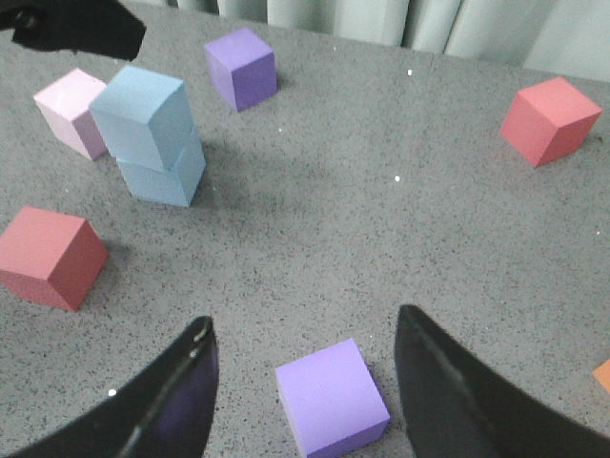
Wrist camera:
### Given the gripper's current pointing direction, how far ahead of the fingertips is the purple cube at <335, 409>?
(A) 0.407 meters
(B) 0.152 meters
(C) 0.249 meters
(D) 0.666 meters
(B) 0.152 meters

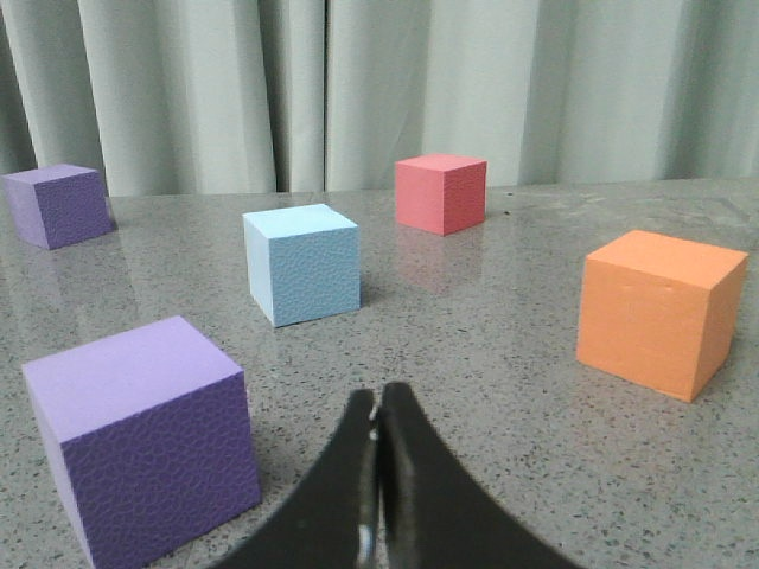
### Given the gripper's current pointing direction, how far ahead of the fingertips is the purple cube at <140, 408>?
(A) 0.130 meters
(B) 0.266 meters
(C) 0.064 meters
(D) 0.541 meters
(C) 0.064 meters

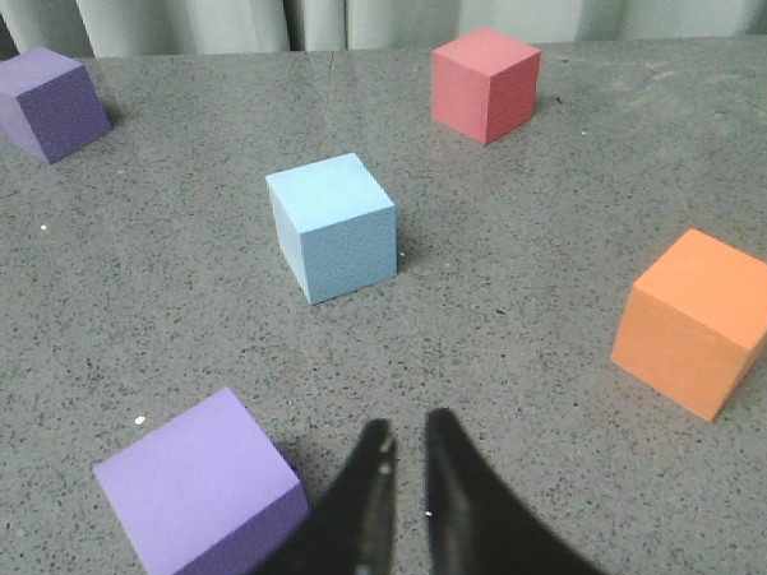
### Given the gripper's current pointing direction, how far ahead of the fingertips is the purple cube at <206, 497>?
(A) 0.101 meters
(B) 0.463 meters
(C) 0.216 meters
(A) 0.101 meters

